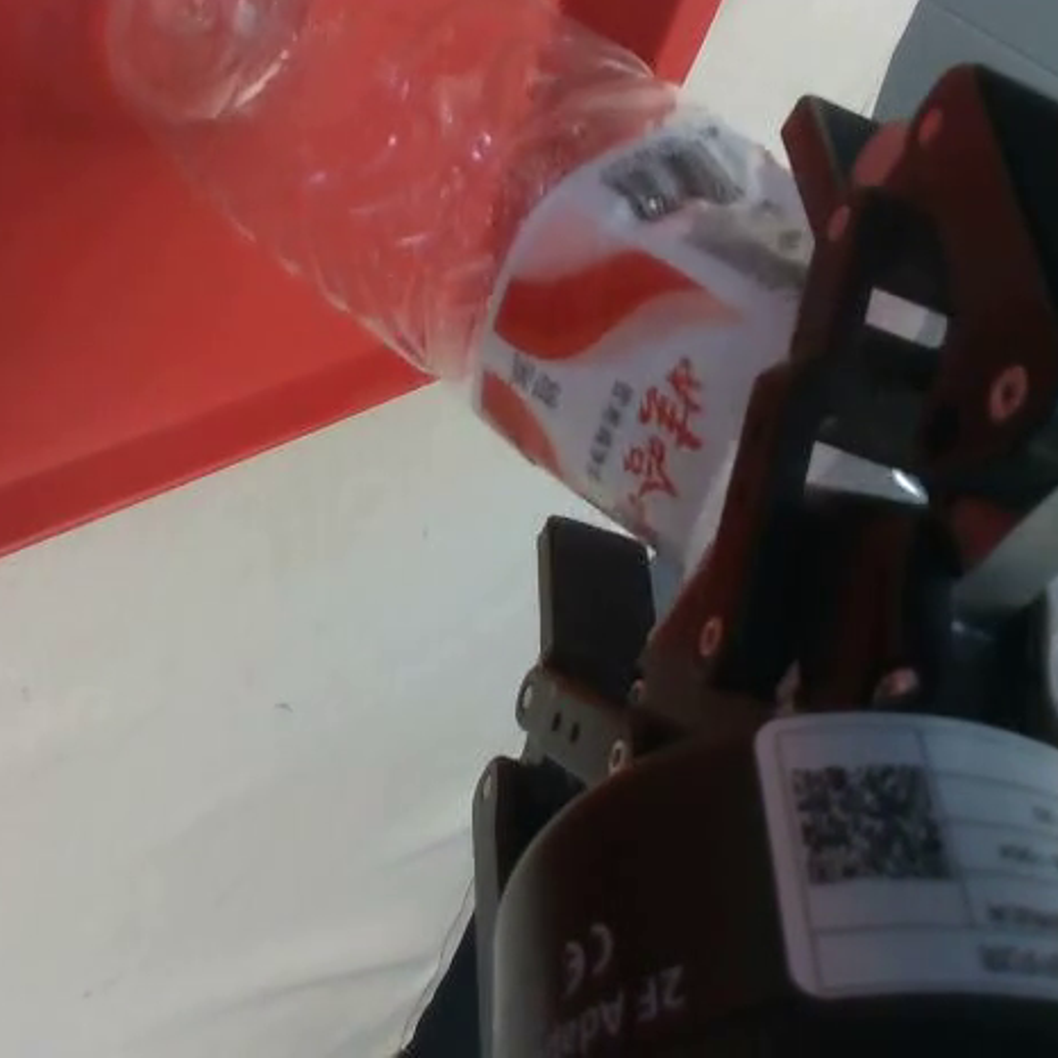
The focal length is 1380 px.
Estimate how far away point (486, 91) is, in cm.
23.5
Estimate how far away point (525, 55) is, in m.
0.237
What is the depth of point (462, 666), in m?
0.667
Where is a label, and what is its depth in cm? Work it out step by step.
Location: (648, 291)
Opposite edges: (558, 475), (732, 135)
Apparent span = sqrt((732 - 558)^2 + (475 - 135)^2) = 382 px
Physical span: about 6.4 cm
Distance from the camera = focal length * physical span / apparent span = 1380 * 6.4 / 382 = 23.1 cm
